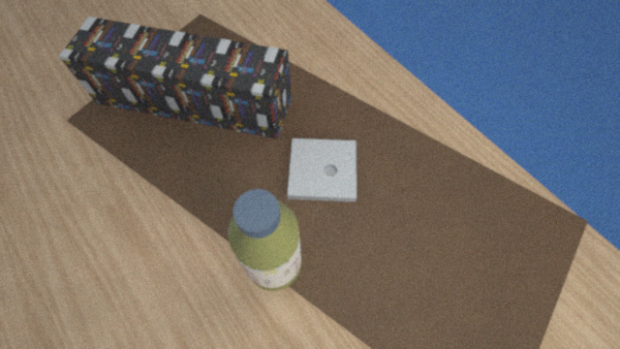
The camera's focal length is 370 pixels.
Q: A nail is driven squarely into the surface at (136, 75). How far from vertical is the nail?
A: About 89°
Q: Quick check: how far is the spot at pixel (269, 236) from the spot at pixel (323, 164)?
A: About 16.2 cm
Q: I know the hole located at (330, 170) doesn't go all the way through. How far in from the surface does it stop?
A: About 0.6 cm
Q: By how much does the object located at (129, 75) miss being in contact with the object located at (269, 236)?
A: About 11.6 cm
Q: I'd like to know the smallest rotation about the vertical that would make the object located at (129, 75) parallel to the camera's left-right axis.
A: About 13°
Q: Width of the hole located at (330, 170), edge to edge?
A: About 1.5 cm
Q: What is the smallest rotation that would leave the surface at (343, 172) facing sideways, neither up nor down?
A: About 90°
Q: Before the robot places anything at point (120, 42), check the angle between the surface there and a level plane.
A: About 0°
